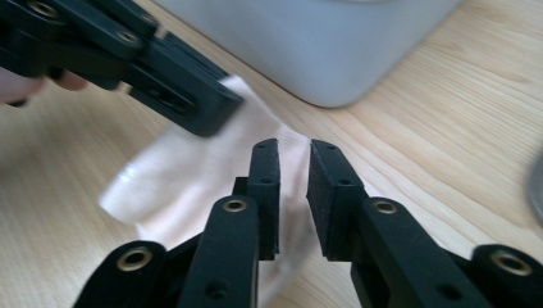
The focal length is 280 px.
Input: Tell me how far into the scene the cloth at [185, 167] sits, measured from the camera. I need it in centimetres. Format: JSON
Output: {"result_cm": 11.6}
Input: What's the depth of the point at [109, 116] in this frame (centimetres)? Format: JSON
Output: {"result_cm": 18.3}
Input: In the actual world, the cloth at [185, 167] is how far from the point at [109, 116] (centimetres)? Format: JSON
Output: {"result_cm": 10.2}
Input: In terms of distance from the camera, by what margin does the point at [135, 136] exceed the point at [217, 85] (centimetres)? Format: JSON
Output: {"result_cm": 6.7}
